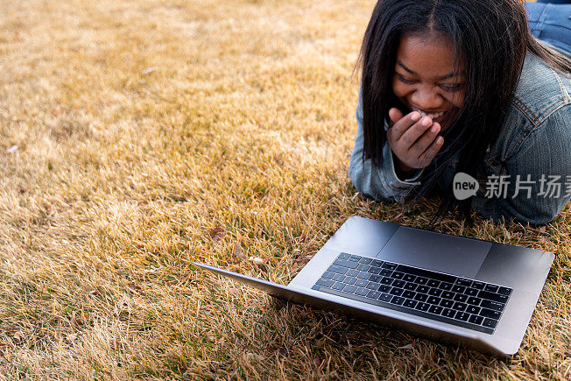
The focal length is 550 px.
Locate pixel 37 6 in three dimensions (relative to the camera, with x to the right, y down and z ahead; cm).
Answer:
(-351, -260, 786)

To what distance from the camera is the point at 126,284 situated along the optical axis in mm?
2502

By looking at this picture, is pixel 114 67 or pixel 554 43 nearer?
pixel 554 43

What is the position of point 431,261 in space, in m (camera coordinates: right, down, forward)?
(0.58, 0.28, 2.20)

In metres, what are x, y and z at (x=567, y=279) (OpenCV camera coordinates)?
(1.13, 0.36, 2.20)

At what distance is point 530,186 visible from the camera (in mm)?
2336

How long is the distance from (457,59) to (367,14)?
14.8ft

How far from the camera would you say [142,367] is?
2064 mm

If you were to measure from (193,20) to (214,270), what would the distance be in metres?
5.35

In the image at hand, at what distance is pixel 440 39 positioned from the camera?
6.57 feet

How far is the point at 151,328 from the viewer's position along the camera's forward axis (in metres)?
2.27

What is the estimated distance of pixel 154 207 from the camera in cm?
303

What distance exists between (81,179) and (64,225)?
1.56 ft

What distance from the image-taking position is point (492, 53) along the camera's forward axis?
6.64 feet

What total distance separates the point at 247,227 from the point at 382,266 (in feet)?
2.71

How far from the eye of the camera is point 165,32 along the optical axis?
244 inches

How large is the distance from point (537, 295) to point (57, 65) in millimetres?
5064

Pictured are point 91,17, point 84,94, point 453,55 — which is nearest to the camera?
point 453,55

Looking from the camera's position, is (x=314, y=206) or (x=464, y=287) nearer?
(x=464, y=287)

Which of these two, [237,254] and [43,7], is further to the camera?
[43,7]

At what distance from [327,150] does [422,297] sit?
161 cm

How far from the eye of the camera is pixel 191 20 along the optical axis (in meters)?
6.64

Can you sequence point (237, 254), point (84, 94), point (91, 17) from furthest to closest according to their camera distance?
point (91, 17) → point (84, 94) → point (237, 254)
